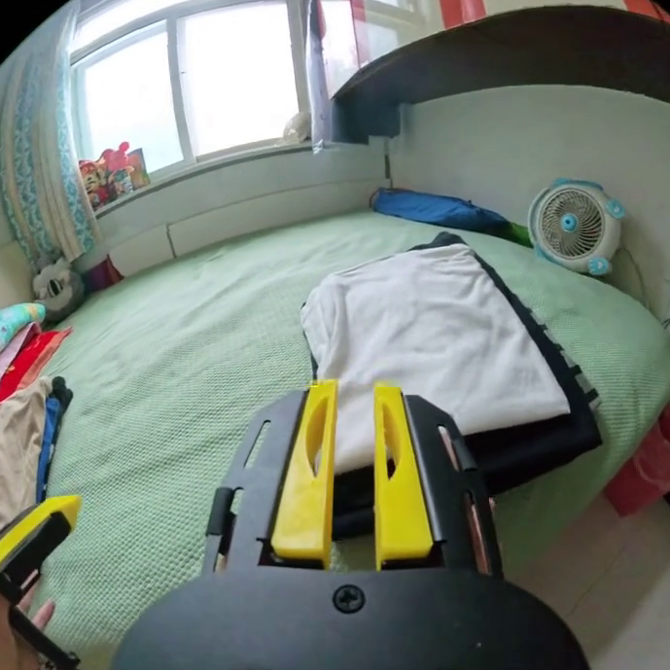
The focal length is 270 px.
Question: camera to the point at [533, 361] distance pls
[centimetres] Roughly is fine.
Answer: roughly 22 cm

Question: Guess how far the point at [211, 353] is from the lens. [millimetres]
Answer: roughly 465 mm

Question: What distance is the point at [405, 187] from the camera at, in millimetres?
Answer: roughly 1545 mm

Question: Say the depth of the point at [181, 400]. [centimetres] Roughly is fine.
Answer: roughly 38 cm

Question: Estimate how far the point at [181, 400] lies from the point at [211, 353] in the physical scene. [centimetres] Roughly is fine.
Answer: roughly 11 cm

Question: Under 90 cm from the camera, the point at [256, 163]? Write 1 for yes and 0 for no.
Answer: 0

